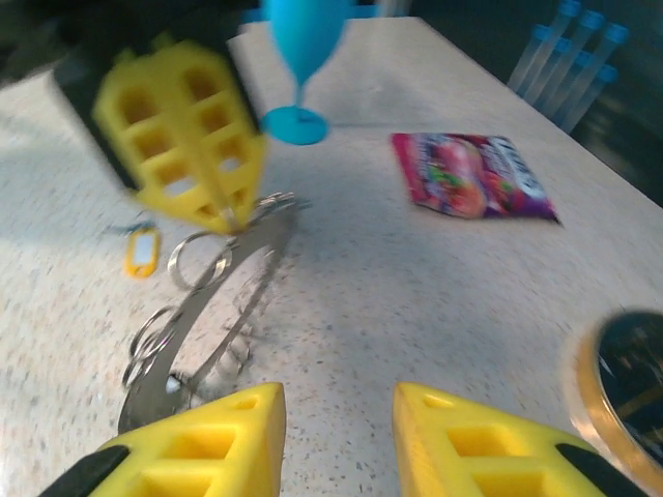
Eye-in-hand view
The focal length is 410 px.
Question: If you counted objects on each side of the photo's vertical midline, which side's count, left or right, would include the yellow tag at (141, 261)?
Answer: left

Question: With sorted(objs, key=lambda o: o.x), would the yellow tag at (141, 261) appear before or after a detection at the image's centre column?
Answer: before

